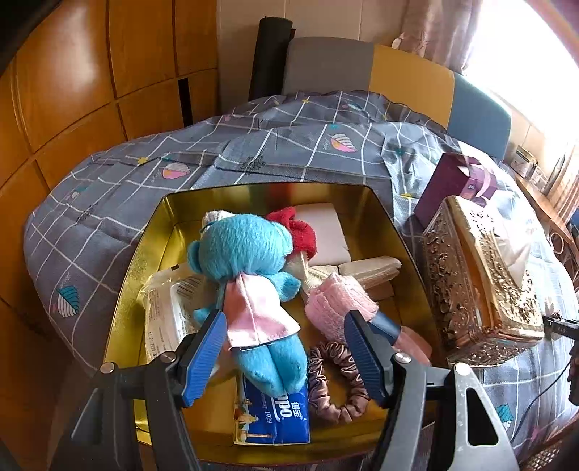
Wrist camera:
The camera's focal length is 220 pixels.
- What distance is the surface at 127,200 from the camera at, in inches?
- That's 13.2 inches.
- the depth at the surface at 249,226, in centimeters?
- 17.2 centimeters or so.
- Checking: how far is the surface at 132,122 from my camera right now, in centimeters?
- 63.8 centimeters.
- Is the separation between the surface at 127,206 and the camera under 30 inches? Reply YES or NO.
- YES.
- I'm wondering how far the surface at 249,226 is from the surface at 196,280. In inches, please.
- roughly 2.8 inches
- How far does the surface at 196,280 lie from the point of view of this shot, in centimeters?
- It's roughly 18.8 centimeters from the lens.
